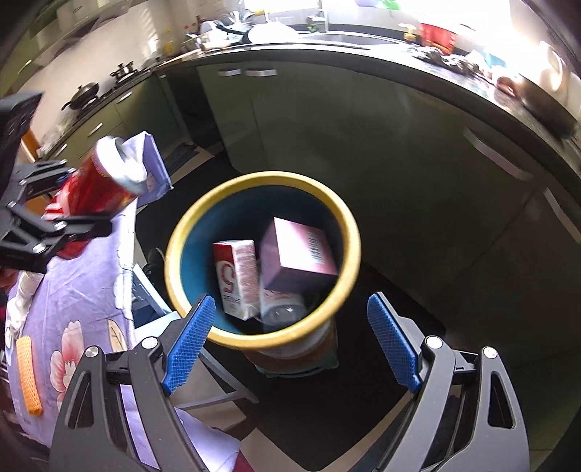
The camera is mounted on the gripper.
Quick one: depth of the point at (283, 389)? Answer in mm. 675 mm.
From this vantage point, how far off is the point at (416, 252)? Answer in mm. 558 mm.
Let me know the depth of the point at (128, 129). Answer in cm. 127.4 cm.
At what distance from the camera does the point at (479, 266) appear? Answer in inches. 15.0 in.
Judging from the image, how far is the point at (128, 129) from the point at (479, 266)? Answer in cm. 215.0 cm.
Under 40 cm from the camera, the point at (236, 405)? No.
